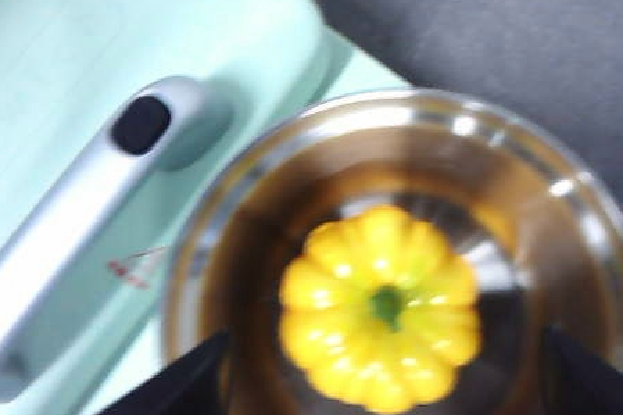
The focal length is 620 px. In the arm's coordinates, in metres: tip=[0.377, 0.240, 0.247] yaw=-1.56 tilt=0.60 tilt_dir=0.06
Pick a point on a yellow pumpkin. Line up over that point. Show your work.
Yellow pumpkin: at (379, 308)
Going straight down, the gripper lands at: (392, 348)
Gap right in the image ~ -0.005 m
Gap up in the image ~ 0.014 m
Image right, in the arm's axes = (cos(yaw), sin(yaw)) = (cos(-1.56), sin(-1.56)) = (0.011, -1.000)
Image up, in the arm's axes = (-sin(yaw), cos(yaw)) = (1.000, 0.011)
Move = gap right * image right + gap up * image up = -0.005 * (0.011, -1.000) + 0.014 * (1.000, 0.011) = (0.014, 0.005) m
Goal = tip + move = (0.377, 0.240) + (0.014, 0.005) = (0.391, 0.245) m
Distance to move = sqrt(0.014**2 + 0.005**2) = 0.015 m
Lined up before the move (within 0.02 m)? 0.015 < 0.02, so yes
